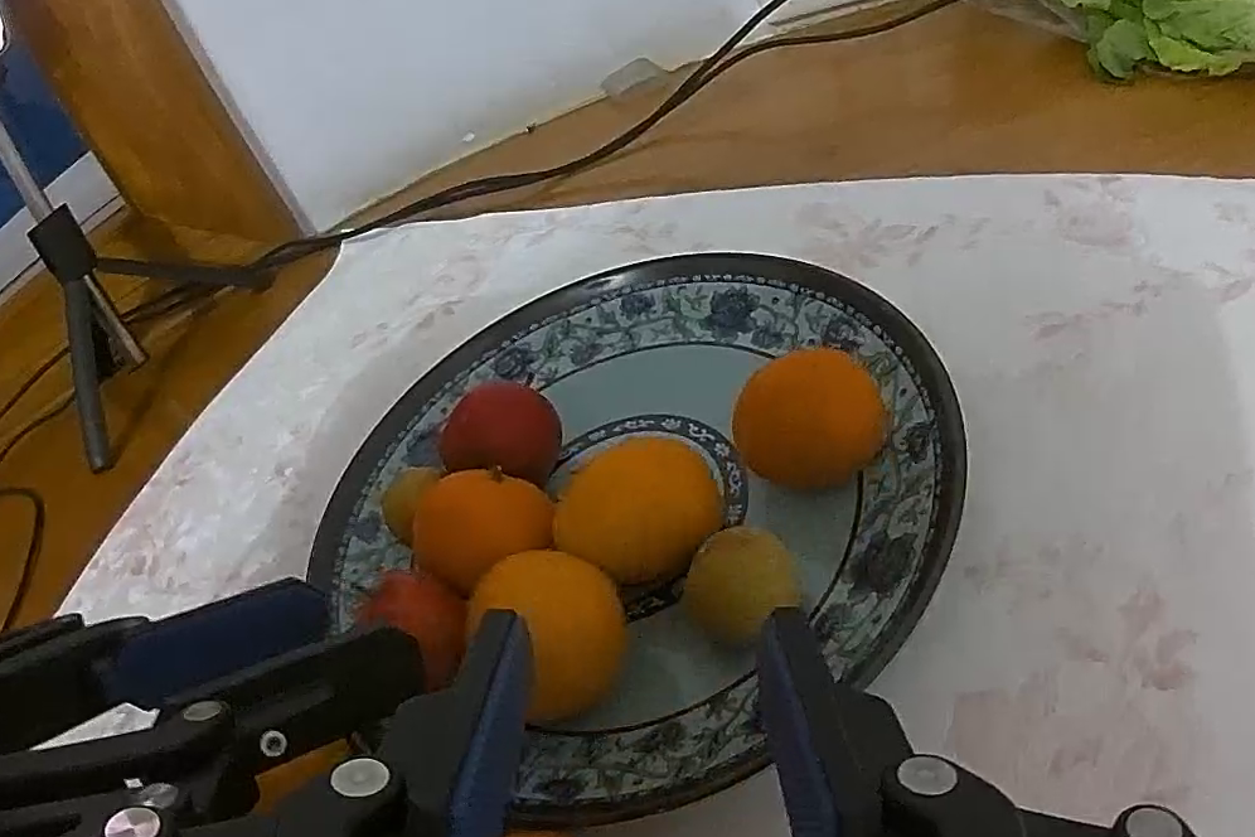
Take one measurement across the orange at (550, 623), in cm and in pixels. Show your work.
Physical size: about 3.4 cm
Endpoints: (503, 559), (604, 697)
Size in pixels = sqrt((604 - 503)^2 + (697 - 559)^2) = 171 px
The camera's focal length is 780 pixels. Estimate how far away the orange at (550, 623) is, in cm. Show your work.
Distance = focal length * physical size / size in pixels = 780 * 3.4 / 171 = 15.5 cm
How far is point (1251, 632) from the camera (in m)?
0.120
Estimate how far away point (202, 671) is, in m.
0.147
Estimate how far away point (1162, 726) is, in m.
0.117
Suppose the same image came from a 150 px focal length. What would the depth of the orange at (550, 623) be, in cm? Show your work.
Distance = focal length * physical size / size in pixels = 150 * 3.4 / 171 = 3.0 cm
